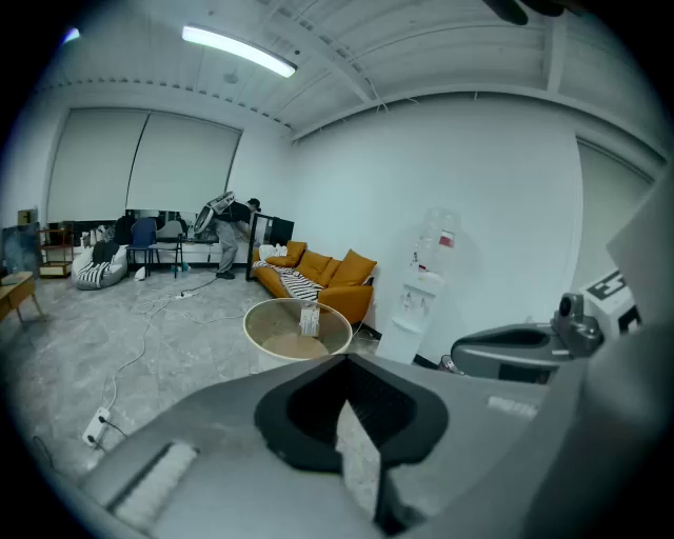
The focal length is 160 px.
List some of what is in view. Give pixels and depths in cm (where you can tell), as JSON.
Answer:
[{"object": "orange sofa", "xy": [322, 277], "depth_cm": 167.3}, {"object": "water dispenser", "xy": [421, 299]}, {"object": "round table", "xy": [261, 313], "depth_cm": 89.1}]

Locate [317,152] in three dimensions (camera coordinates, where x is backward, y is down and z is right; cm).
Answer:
(-207.8, -181.9, -34.3)

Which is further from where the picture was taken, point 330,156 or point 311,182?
point 311,182

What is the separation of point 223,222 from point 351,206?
72.30 inches

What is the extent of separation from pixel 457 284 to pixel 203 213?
310.2 cm

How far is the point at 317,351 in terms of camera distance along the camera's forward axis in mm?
955

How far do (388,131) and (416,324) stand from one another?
1.91 metres

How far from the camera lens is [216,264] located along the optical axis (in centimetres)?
229.7

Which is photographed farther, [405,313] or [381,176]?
[381,176]

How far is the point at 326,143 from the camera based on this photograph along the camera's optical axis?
76.55 inches

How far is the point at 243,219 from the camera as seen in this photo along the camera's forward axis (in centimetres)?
215.8

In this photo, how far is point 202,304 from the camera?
4.244 feet

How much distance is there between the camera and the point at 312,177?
214.9cm

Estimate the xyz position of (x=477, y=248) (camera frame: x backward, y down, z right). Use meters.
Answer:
(-0.944, -0.163, 1.004)

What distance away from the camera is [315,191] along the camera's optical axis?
209.9cm

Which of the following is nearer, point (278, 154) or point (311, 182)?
point (311, 182)

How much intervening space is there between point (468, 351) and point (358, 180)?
1861 mm

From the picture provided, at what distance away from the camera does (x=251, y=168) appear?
2.20m
